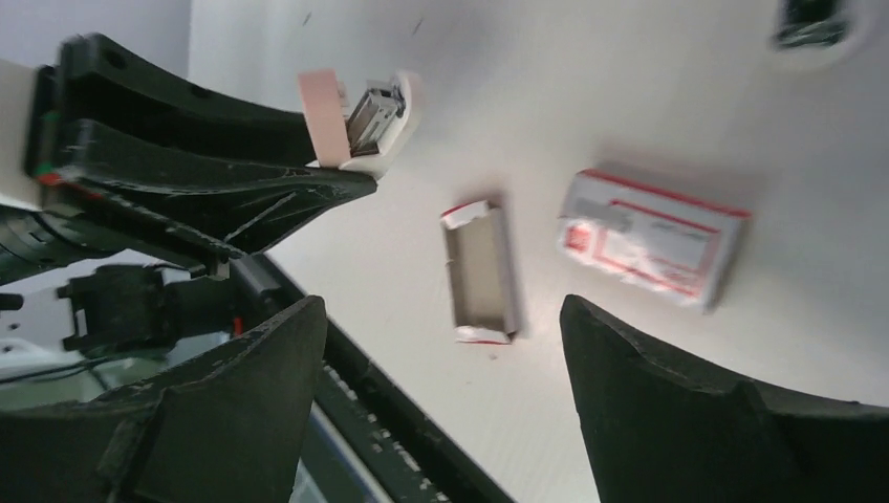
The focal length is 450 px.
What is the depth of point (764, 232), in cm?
15.9
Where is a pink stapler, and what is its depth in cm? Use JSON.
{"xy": [362, 115], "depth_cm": 19.8}
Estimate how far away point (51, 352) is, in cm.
37.5
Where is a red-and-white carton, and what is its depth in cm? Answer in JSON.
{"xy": [656, 239], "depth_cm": 17.3}
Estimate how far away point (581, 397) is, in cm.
12.7
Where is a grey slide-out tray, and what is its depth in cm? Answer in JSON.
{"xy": [480, 275], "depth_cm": 25.6}
